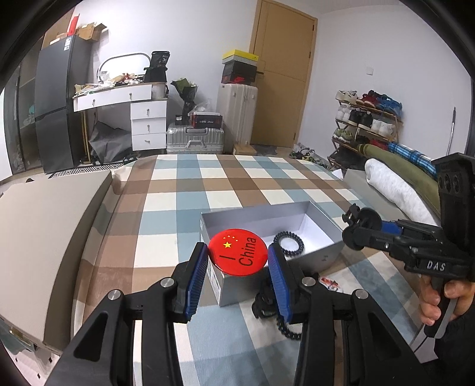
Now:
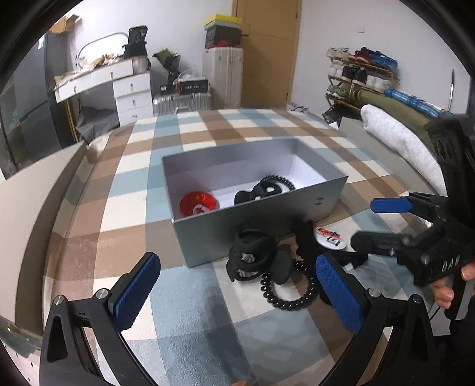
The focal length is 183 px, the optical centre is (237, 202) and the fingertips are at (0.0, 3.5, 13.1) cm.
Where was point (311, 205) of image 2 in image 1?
[318, 261]
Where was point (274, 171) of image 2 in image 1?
[288, 227]
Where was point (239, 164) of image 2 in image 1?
[260, 222]
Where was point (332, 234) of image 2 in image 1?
[332, 283]
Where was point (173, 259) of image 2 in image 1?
[206, 299]
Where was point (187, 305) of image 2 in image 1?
[219, 336]
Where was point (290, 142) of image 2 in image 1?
[304, 204]
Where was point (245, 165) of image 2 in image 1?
[265, 222]
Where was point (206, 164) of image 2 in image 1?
[235, 221]
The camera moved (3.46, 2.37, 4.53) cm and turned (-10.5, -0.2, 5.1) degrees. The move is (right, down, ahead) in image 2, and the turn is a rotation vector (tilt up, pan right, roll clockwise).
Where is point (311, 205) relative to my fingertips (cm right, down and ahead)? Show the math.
Match in image 1: (318, 261)
Lens distortion: too large to triangulate
Estimated depth: about 17.0 cm
Right of the camera: about 7.3 cm
Down from the camera: about 0.2 cm
Offset = (right, down, depth) - fingertips = (7.3, 0.2, 17.0) - (0.0, 3.5, 13.1) = (7.3, -3.3, 3.9) cm
Is that point where the fingertips would close? no
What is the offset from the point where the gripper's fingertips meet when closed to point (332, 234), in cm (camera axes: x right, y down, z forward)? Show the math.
Match in image 1: (332, 283)
Lens distortion: too large to triangulate
Estimated depth: about 18.4 cm
Right of the camera: about 10.7 cm
Down from the camera: about 3.6 cm
Offset = (right, down, depth) - fingertips = (10.7, 3.6, 18.4) - (0.0, 3.5, 13.1) = (10.7, 0.1, 5.3) cm
Is that point where the fingertips would close? no
